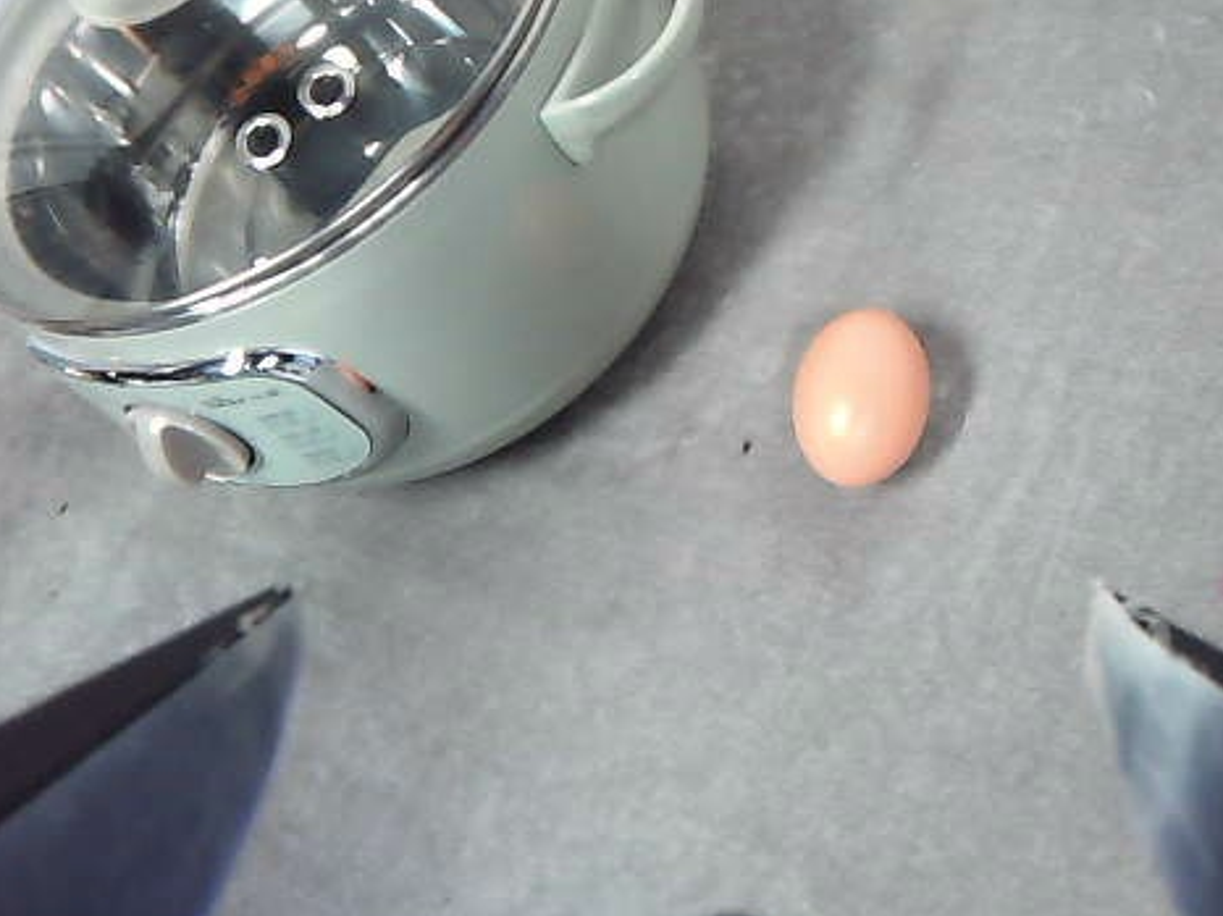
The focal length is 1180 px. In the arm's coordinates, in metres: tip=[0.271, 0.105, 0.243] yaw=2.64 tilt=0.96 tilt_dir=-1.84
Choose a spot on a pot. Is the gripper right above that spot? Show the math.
Pot: at (492, 290)
Going straight down, the gripper lands at: (969, 908)
Gap right in the picture ~ -0.111 m
Gap up in the picture ~ 0.159 m
Picture right, in the arm's axes = (cos(yaw), sin(yaw)) = (cos(2.64), sin(2.64)) = (-0.877, 0.481)
Picture up, in the arm's axes = (-sin(yaw), cos(yaw)) = (-0.481, -0.877)
Move = gap right * picture right + gap up * picture up = -0.111 * (-0.877, 0.481) + 0.159 * (-0.481, -0.877) = (0.021, -0.193) m
Target = tip + move = (0.271, 0.105) + (0.021, -0.193) = (0.292, -0.088) m
Distance to move = sqrt(0.021**2 + (-0.193)**2) = 0.194 m
Lined up (within 0.02 m)? 0.194 >= 0.02, so no
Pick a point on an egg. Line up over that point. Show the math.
Egg: at (862, 397)
Going straight down, the gripper lands at: (969, 908)
Gap right in the picture ~ -0.012 m
Gap up in the picture ~ 0.135 m
Picture right, in the arm's axes = (cos(yaw), sin(yaw)) = (cos(2.64), sin(2.64)) = (-0.877, 0.481)
Picture up, in the arm's axes = (-sin(yaw), cos(yaw)) = (-0.481, -0.877)
Move = gap right * picture right + gap up * picture up = -0.012 * (-0.877, 0.481) + 0.135 * (-0.481, -0.877) = (-0.054, -0.124) m
Target = tip + move = (0.271, 0.105) + (-0.054, -0.124) = (0.217, -0.019) m
Distance to move = sqrt((-0.054)**2 + (-0.124)**2) = 0.135 m
Lined up before moving (within 0.02 m)? 0.135 >= 0.02, so no
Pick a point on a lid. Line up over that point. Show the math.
Lid: at (255, 56)
Going straight down, the gripper lands at: (969, 908)
Gap right in the picture ~ -0.225 m
Gap up in the picture ~ 0.291 m
Picture right, in the arm's axes = (cos(yaw), sin(yaw)) = (cos(2.64), sin(2.64)) = (-0.877, 0.481)
Picture up, in the arm's axes = (-sin(yaw), cos(yaw)) = (-0.481, -0.877)
Move = gap right * picture right + gap up * picture up = -0.225 * (-0.877, 0.481) + 0.291 * (-0.481, -0.877) = (0.057, -0.363) m
Target = tip + move = (0.271, 0.105) + (0.057, -0.363) = (0.328, -0.258) m
Distance to move = sqrt(0.057**2 + (-0.363)**2) = 0.367 m
Lined up before moving (within 0.02 m)? 0.367 >= 0.02, so no
